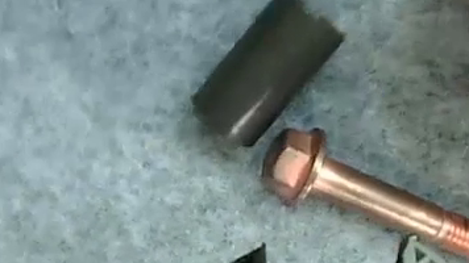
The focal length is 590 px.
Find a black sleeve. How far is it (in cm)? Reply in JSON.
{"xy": [268, 66], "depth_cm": 12.7}
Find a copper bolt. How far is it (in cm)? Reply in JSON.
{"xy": [397, 203], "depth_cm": 14.7}
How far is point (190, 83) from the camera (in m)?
0.143
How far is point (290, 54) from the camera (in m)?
0.126
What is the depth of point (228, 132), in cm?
13.1
